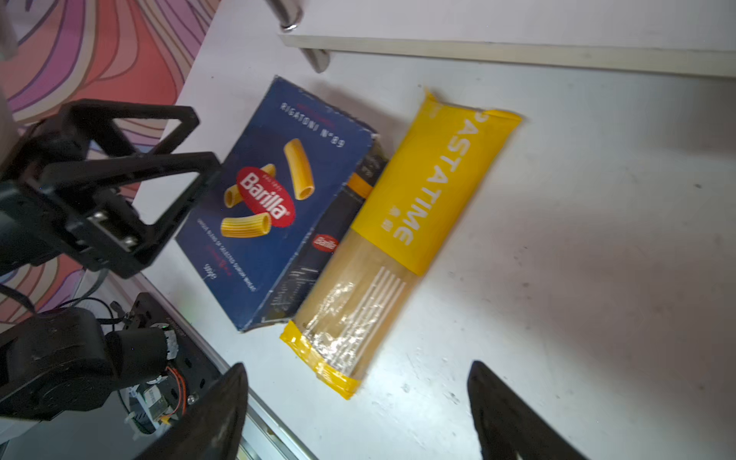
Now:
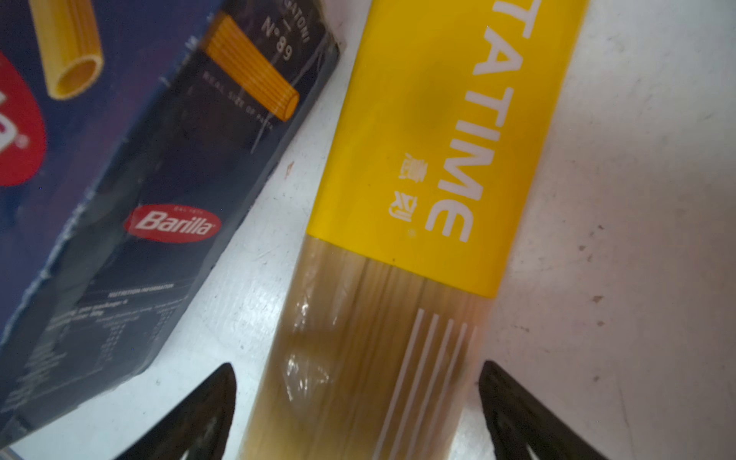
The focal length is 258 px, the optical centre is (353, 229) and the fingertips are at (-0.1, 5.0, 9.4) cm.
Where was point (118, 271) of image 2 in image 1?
[306, 259]
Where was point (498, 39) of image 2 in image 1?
[439, 170]
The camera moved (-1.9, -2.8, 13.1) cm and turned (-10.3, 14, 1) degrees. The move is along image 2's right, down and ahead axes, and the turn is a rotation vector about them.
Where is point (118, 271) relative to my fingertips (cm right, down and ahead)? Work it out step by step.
In image 1: (306, 259)
Lens distortion: small
With the camera's turn undone = (306, 259) rotated by (10.3, -14, -1) degrees = (237, 214)
Parallax in x = 237 − 118 = 119 px
Pixels from centre = 237 − 353 = -116 px
Depth = (focal length × move right − pixels from centre × move ahead) ÷ parallax = (258 × (-1.9) − (-116) × 13.1) ÷ 119 = (-490.2 − (-1519.6)) ÷ 119 = 1029.4 ÷ 119 = 8.7 cm
Right of the camera = (x − centre x) × depth ÷ focal length = (118 − 353) × 8.7 ÷ 258 = -7.9 cm
Down from the camera = (y − centre y) × depth ÷ focal length = (271 − 229) × 8.7 ÷ 258 = 1.4 cm
Offset = (right, down, depth) − fingertips = (-7.9, 1.4, 8.7) − (-0.1, 5.0, 9.4) = (-7.8, -3.6, -0.7) cm
Between the fingers? no
